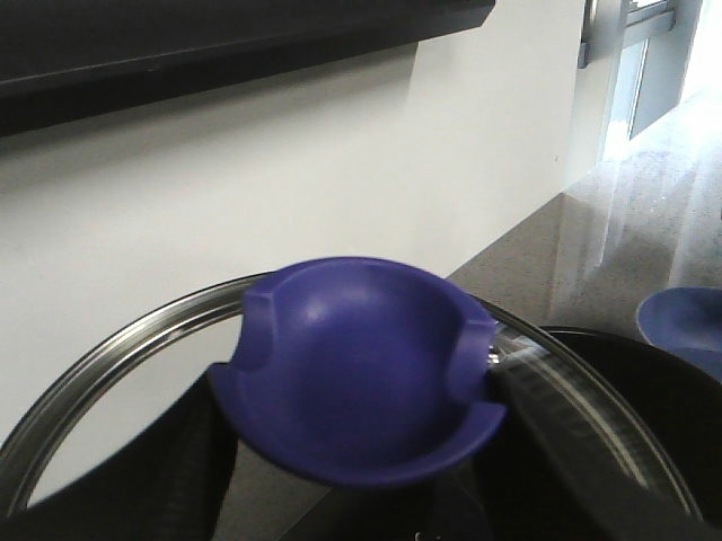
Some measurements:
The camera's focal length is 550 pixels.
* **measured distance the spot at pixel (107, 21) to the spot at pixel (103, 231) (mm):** 130
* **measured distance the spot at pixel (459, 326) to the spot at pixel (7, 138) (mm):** 268
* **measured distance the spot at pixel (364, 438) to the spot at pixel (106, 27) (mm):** 229
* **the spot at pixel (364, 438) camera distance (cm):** 11
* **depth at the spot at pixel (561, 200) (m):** 0.88
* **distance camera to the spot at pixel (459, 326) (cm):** 12
